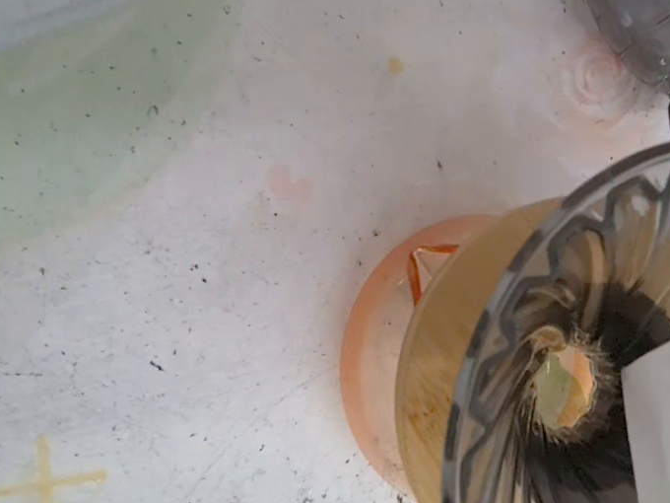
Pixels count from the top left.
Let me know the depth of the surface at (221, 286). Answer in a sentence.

The surface at (221, 286) sits about 0.257 m away.

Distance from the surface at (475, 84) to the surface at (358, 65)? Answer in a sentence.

It's about 0.046 m.

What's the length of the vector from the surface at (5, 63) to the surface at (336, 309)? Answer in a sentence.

It comes to 0.127 m.

